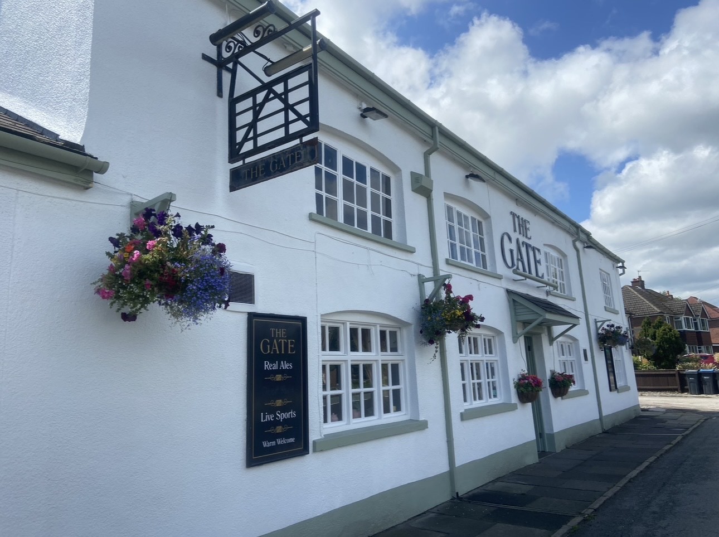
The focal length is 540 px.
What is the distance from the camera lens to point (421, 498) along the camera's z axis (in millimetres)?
7605

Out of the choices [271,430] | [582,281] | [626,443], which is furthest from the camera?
[582,281]

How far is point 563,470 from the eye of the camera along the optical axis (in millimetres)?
10273

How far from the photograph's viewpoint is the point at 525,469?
10430 mm

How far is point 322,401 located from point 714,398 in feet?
80.5

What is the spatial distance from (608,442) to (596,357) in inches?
124

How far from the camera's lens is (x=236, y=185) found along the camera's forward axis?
5.50 metres

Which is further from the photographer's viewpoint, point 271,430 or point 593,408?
point 593,408

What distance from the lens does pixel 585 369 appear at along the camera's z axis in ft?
49.1

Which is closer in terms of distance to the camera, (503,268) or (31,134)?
(31,134)

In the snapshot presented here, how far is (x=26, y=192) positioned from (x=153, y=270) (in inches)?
45.2

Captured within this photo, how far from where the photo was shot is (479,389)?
9945 millimetres

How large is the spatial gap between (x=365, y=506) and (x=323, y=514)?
765mm

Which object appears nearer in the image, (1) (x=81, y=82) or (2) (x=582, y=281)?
(1) (x=81, y=82)

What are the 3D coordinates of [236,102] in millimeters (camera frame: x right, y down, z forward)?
(-1326, -1786, 5809)

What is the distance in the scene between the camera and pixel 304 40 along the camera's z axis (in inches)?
276

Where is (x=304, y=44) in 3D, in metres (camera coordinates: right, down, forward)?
(-0.72, -2.91, 7.02)

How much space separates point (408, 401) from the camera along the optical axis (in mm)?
7891

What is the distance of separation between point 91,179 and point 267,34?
261 cm

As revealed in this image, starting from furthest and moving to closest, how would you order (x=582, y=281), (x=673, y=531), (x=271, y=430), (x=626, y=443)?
1. (x=582, y=281)
2. (x=626, y=443)
3. (x=673, y=531)
4. (x=271, y=430)

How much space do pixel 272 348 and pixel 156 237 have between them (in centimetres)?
196

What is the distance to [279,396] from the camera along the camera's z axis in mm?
5738

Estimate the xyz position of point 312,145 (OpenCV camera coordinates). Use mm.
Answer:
(-418, -1087, 4773)
